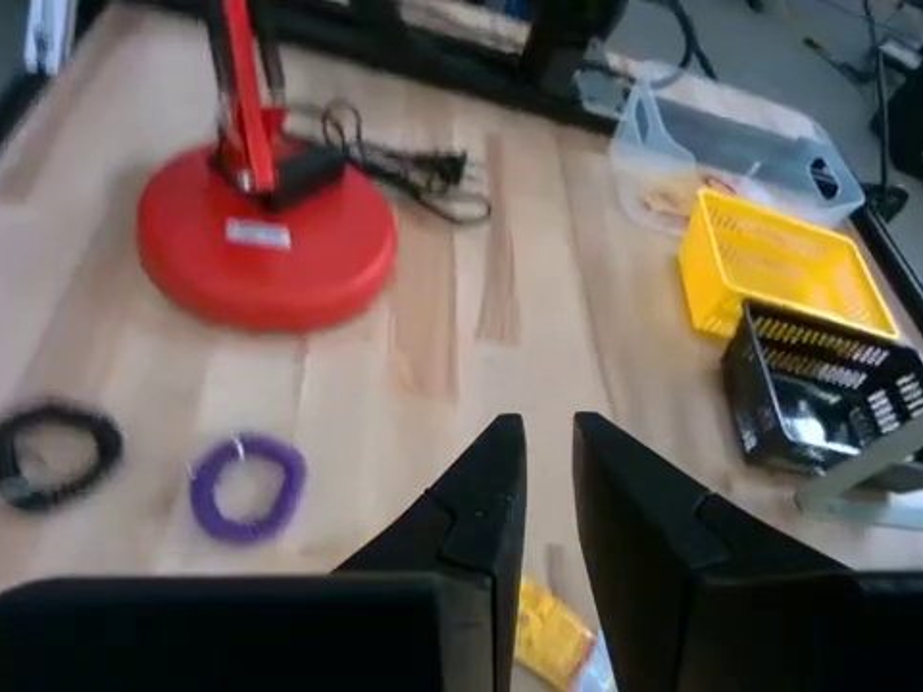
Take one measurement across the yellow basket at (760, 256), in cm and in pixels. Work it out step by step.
Real span ≈ 16.4 cm
Opposite edges: (679, 252), (890, 317)
Span in pixels = √((890 - 679)² + (317 - 252)²) = 221 px
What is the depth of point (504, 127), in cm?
55.9
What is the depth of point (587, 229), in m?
0.506
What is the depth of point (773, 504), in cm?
39.6
